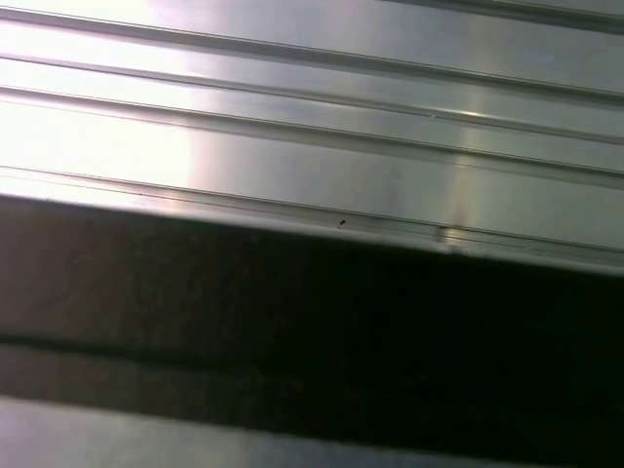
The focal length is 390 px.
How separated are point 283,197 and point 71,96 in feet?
0.388

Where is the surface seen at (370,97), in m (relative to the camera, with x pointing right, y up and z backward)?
(0.032, 0.074, -0.202)

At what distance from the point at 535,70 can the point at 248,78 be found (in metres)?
0.149

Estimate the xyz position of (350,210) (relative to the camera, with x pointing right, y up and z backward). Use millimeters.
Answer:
(22, 16, -211)

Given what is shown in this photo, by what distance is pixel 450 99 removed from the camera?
204 mm

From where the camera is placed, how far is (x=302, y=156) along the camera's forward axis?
8.25 inches

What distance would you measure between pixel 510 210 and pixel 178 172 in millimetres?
182

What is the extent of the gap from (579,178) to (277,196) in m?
0.165

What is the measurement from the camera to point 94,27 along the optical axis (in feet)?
0.632

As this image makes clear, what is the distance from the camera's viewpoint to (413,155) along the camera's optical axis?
210mm

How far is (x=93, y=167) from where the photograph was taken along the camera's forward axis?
20.5 cm

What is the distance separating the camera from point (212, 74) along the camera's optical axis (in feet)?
0.641

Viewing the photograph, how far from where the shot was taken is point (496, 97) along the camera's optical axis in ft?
0.668

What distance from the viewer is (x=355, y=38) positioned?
0.195 m

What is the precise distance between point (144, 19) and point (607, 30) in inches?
9.29

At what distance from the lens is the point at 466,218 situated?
211 mm

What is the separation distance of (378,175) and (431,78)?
56mm

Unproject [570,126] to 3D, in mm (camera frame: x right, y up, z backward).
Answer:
(139, 61, -204)
